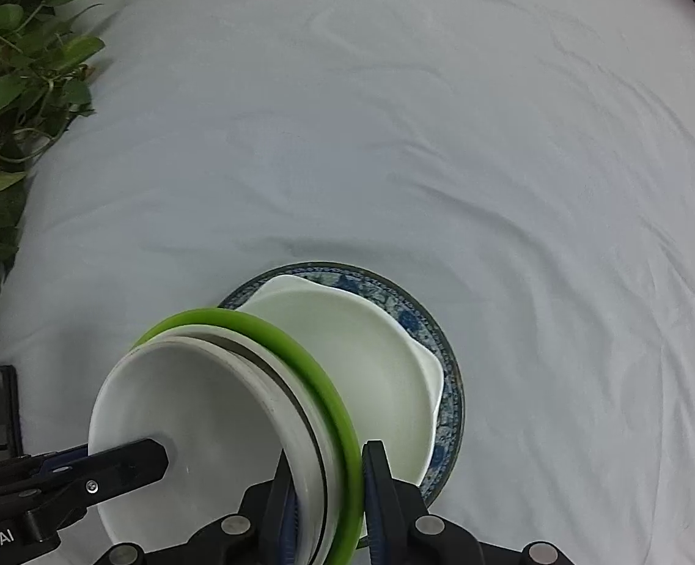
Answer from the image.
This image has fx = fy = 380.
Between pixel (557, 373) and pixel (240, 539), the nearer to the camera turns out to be pixel (240, 539).
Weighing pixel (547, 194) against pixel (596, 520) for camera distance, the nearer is pixel (596, 520).
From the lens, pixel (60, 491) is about 9 cm away.
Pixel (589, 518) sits 17 cm from the camera.
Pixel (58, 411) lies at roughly 27 cm from the camera.
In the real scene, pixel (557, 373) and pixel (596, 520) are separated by 10 cm, point to point.
